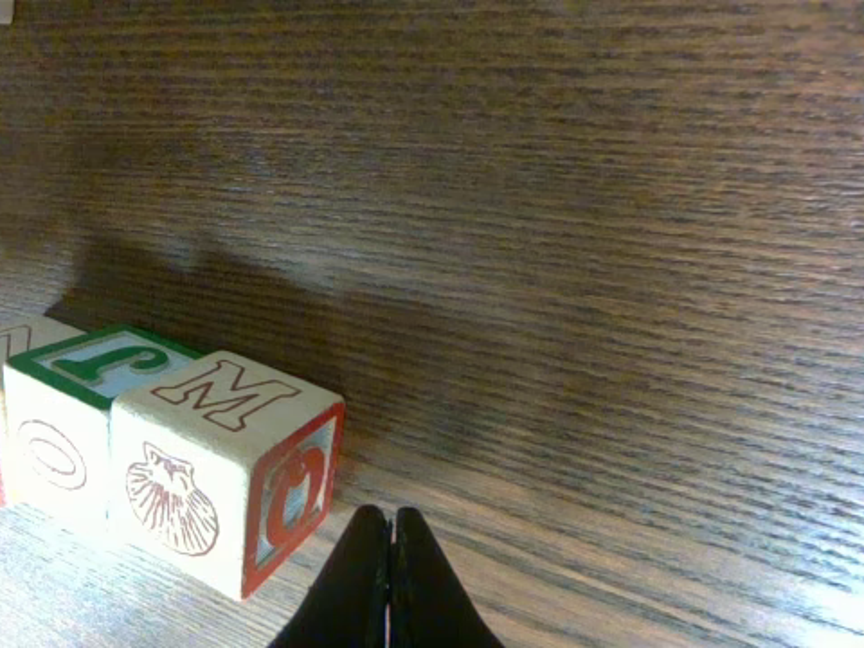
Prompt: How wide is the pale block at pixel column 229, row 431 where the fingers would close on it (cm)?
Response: 4.4 centimeters

